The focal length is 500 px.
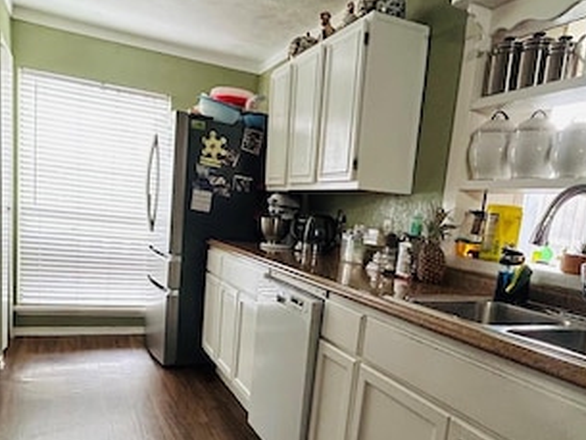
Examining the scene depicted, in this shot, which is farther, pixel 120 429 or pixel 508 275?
pixel 120 429

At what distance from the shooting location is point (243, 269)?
8.92 ft

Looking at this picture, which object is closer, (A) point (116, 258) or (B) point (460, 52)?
(B) point (460, 52)

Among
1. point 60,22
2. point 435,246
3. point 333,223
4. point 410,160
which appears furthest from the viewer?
point 60,22

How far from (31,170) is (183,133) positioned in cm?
140

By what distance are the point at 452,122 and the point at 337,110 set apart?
607 millimetres

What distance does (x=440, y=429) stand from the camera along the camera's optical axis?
1197 mm

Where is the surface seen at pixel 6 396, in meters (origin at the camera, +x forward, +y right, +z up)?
(2.69, -1.58, -1.00)

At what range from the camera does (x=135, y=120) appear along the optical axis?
13.9 feet

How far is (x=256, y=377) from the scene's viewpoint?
2260 mm

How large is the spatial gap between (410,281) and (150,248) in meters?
2.75

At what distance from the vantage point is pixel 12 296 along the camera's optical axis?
3.86m

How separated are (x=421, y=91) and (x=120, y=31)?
2.66 meters

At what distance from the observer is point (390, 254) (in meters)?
2.38

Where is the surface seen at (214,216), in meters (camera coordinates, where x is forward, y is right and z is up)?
(3.53, -0.54, -0.01)

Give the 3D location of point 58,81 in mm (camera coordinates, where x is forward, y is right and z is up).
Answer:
(4040, -1749, 987)

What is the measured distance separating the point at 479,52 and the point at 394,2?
61 cm

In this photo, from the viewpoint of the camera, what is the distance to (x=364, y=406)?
1.53m

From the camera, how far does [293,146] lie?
10.2 feet

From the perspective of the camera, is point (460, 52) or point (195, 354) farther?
point (195, 354)

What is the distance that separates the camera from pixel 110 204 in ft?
13.7

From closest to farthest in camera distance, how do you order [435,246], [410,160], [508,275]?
1. [508,275]
2. [435,246]
3. [410,160]

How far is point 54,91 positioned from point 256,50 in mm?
1565
